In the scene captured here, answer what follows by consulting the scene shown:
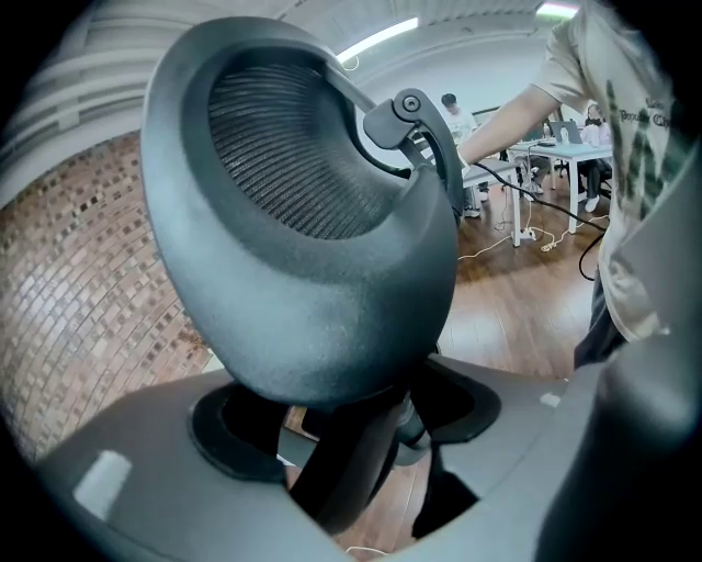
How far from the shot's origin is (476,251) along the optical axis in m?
1.373

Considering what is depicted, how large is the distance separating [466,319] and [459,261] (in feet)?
2.175

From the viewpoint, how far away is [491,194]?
1971mm

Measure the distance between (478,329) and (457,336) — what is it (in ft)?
0.469

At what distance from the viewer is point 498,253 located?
3.974 feet

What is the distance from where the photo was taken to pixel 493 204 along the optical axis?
178.6cm

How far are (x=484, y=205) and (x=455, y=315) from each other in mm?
1949

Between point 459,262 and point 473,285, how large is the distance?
1.107ft

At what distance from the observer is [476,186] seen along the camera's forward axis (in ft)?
6.141

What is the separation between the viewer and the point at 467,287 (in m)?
1.167

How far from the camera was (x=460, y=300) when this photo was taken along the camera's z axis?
3.690 feet

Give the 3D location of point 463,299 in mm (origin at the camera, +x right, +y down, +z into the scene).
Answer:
(849, 162, 1111)

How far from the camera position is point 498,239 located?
51.83 inches

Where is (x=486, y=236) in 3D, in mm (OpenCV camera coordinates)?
(1438, -440, 1451)

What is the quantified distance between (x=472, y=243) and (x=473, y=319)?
0.959 metres

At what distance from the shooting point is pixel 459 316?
1033mm

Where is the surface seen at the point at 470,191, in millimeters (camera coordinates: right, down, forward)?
(1561, -1139, 1761)
